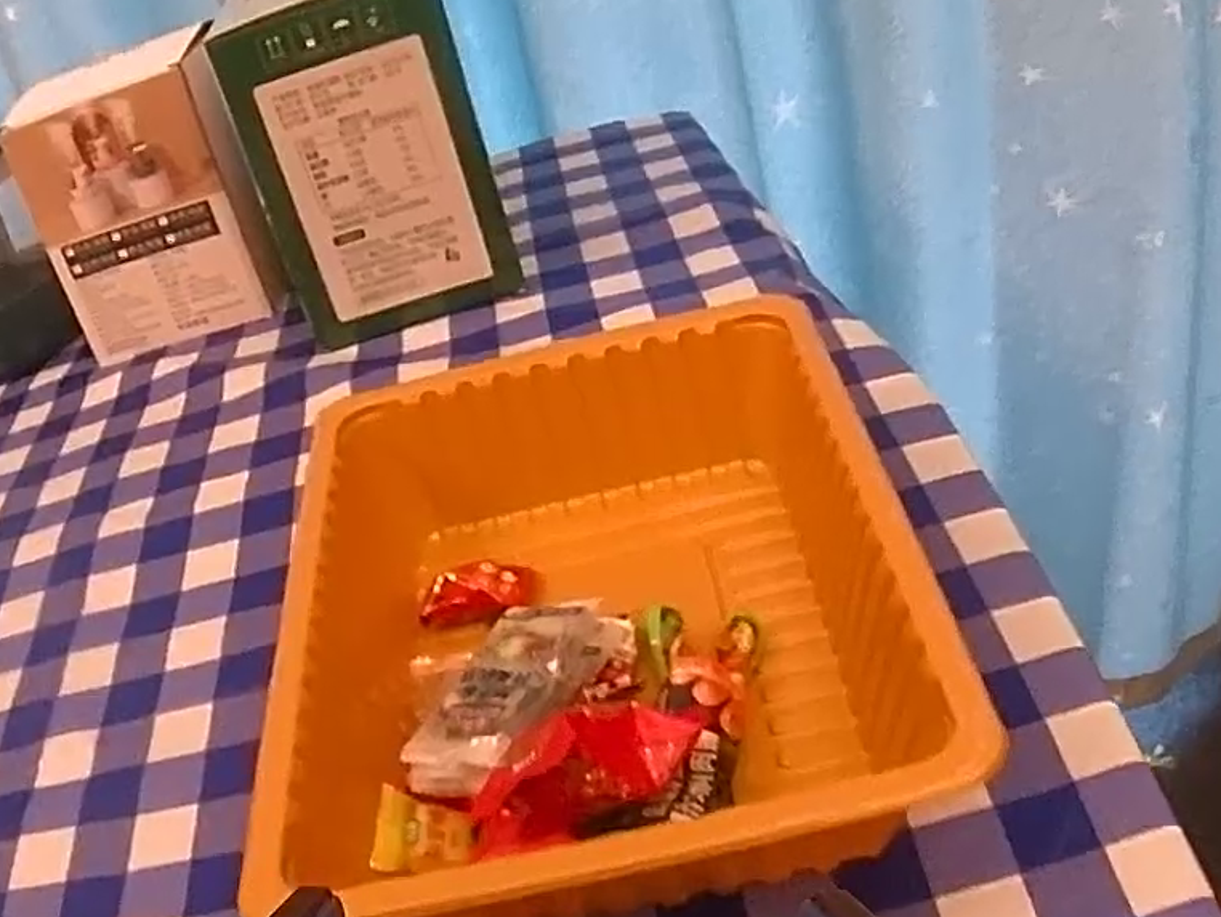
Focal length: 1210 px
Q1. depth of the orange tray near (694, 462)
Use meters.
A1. Roughly 0.525 meters

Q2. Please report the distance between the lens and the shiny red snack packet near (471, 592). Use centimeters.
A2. Roughly 47.7 centimeters

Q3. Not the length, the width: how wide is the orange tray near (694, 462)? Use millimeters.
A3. Roughly 216 millimeters

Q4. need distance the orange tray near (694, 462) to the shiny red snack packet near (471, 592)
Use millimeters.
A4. Roughly 120 millimeters

